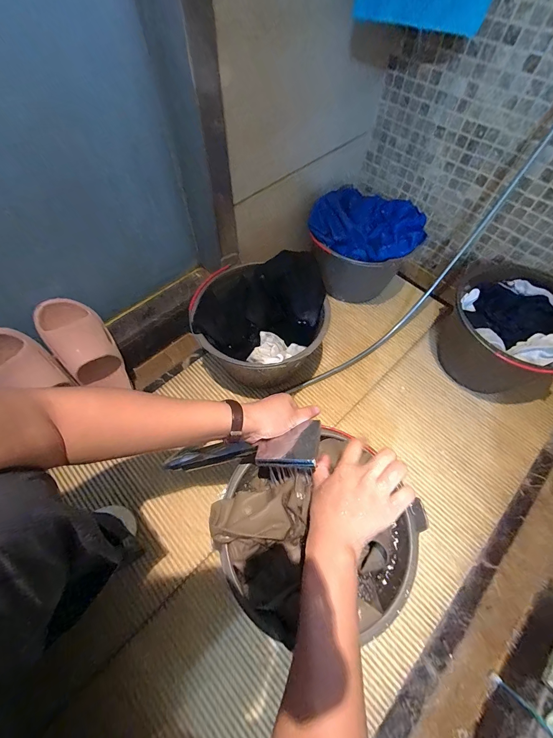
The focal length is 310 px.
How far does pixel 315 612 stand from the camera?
288 mm

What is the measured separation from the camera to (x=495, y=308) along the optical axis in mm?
678

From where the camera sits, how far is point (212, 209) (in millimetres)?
639

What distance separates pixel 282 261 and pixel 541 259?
1.903ft

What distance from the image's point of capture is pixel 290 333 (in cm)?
63.1

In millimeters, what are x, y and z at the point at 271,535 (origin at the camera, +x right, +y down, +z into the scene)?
(-6, 212, 395)

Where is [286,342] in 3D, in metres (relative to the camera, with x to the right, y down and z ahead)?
(0.021, -0.054, 0.633)

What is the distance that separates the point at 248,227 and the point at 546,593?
0.90 meters

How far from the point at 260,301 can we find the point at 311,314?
0.360 feet

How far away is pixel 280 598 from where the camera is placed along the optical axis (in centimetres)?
37.7

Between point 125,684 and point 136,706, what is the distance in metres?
0.03

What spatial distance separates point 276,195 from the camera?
69.8cm

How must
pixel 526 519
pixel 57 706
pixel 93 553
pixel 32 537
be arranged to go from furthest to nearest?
pixel 526 519 > pixel 57 706 > pixel 93 553 > pixel 32 537

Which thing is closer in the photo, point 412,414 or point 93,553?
point 93,553

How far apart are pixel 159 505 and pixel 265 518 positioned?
286 millimetres

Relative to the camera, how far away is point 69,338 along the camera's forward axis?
546mm

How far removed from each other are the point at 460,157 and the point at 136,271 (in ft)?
2.43

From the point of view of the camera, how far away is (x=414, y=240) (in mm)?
696

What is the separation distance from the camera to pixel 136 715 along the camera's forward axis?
1.485 ft

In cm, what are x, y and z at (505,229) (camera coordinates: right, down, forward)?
(51.6, -31.5, 69.8)

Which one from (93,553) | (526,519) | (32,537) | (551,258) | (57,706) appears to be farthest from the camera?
(551,258)

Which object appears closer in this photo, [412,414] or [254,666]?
[254,666]
